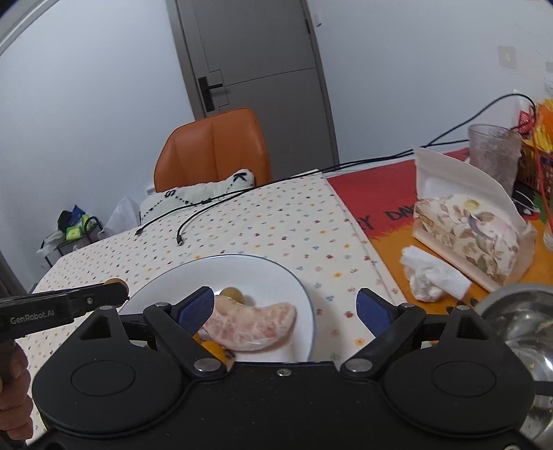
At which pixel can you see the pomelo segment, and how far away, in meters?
(255,325), 0.195 meters

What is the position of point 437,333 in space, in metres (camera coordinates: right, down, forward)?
(0.056, 0.038, 0.077)

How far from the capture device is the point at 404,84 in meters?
0.753

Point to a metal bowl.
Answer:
(518, 329)

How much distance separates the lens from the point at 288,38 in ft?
4.269

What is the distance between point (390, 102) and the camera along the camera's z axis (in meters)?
0.891

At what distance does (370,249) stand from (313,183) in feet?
0.765

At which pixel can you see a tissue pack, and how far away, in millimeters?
[466, 225], 199 millimeters

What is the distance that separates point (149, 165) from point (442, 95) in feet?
5.477

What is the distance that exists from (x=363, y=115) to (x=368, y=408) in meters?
1.332

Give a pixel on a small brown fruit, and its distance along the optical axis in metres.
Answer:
(232,294), 0.230 metres

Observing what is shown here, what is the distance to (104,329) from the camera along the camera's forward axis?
7.1 centimetres

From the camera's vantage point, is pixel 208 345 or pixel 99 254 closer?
pixel 208 345

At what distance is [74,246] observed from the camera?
4.708 feet

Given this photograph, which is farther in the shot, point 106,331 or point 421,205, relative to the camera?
point 421,205

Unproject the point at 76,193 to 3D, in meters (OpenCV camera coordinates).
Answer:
(-1.569, -0.270, 1.478)

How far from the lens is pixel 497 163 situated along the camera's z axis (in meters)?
0.212

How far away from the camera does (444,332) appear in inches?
2.63

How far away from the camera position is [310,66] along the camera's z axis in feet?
4.644

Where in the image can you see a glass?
(494, 152)

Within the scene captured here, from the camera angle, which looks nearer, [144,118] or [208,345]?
[208,345]

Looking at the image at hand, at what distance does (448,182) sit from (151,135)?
1.700 meters
